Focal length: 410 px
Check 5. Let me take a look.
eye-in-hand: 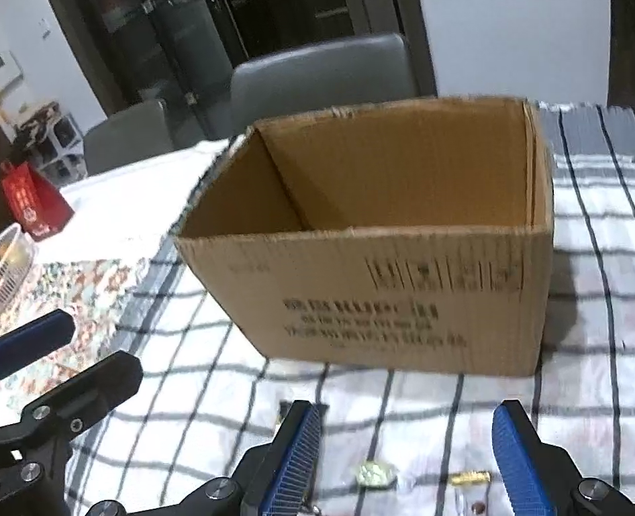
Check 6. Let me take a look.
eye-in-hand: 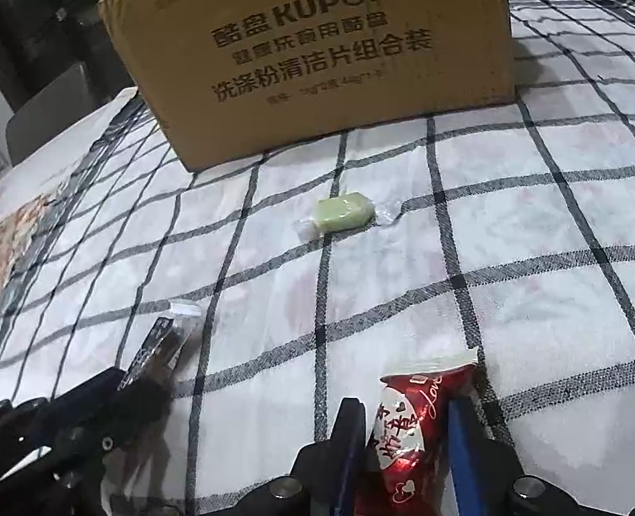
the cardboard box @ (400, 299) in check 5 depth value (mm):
234
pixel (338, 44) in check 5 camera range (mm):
658
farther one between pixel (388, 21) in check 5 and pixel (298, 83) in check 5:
pixel (388, 21) in check 5
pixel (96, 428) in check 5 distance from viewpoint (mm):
392
